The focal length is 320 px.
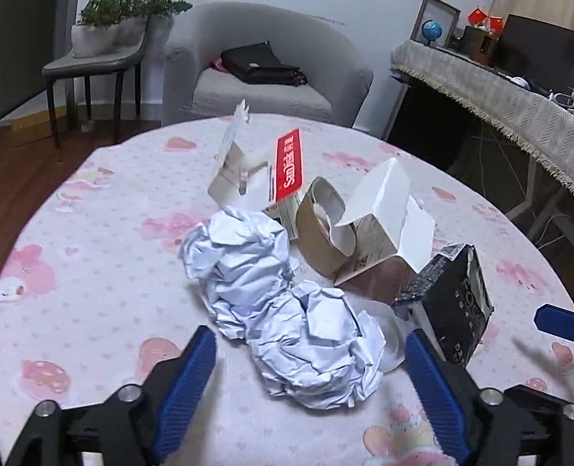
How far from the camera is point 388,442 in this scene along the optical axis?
0.372ft

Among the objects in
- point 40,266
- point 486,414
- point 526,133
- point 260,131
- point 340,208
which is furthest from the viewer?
point 526,133

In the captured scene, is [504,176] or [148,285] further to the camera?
[504,176]

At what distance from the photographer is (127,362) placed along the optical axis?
120 millimetres

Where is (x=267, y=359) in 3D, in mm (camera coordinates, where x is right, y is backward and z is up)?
(-8, -116, -50)

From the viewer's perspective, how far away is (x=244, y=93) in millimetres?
947

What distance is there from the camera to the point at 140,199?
20.6 cm

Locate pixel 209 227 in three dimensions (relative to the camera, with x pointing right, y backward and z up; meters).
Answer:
(-0.035, -0.140, 0.003)

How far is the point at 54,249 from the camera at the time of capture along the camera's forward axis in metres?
0.15

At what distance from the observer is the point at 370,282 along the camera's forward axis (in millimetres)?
168

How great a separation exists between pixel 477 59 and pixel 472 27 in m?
0.20

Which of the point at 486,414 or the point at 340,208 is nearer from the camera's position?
the point at 486,414

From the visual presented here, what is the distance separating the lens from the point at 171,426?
67mm

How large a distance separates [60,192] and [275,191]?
0.17 m

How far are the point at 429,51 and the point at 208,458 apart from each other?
5.159ft

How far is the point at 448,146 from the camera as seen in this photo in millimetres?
1482

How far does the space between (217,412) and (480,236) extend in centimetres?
28.0

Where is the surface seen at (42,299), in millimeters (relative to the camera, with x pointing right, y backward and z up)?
(-133, -129, -33)

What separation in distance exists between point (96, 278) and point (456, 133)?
5.620ft

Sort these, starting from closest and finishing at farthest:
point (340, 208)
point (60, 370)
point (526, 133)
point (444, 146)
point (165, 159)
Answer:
point (60, 370) < point (340, 208) < point (165, 159) < point (526, 133) < point (444, 146)

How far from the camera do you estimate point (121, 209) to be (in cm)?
19.5

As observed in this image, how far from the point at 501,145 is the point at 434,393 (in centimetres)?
158.7

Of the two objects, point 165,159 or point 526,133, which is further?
point 526,133
